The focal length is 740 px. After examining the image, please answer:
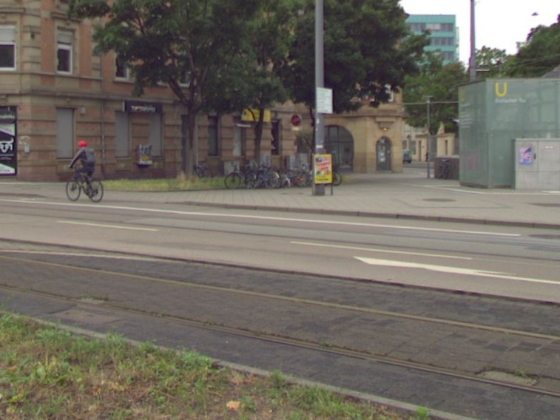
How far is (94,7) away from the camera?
27.0 metres

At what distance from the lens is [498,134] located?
96.8 ft

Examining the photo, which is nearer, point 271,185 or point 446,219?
point 446,219

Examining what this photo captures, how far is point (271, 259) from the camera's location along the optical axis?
10.3 meters

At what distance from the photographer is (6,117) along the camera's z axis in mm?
31622

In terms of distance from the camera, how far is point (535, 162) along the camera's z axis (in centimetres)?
2824

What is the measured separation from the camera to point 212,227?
49.4 feet

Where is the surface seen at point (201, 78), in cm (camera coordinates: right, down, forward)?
(-375, -607, 3477)

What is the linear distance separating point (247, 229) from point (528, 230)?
5660mm

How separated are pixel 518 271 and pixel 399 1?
31.1 m

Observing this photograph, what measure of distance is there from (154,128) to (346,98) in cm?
1037

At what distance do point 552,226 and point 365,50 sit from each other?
23545mm

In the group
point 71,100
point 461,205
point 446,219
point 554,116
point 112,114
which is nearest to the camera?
point 446,219

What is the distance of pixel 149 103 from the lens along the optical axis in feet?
126

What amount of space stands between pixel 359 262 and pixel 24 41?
2600 centimetres

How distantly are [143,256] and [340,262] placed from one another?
8.77ft

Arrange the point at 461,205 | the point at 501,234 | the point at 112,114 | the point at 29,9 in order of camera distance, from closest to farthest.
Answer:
the point at 501,234, the point at 461,205, the point at 29,9, the point at 112,114

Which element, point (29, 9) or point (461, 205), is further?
point (29, 9)

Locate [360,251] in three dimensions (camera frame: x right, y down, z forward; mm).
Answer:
(1157, 584, 11341)

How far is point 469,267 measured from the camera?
9911mm

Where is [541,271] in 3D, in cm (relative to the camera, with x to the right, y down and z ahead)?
(319, 71, 985)

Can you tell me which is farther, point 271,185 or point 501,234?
point 271,185

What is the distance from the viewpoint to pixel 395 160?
60.5 metres
